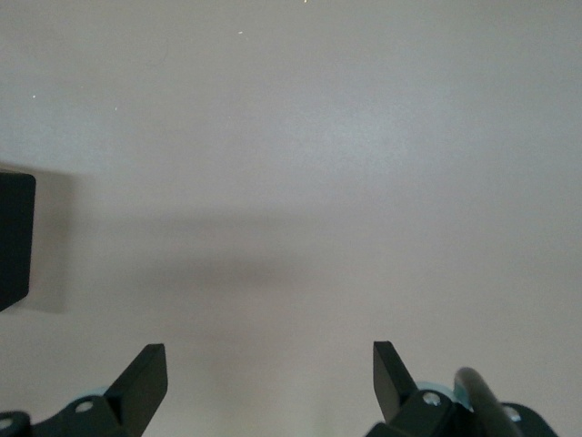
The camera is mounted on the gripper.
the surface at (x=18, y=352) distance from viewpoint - 25.9in.
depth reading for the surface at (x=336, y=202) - 23.6in.
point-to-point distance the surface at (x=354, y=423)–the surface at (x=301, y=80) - 24.6in.
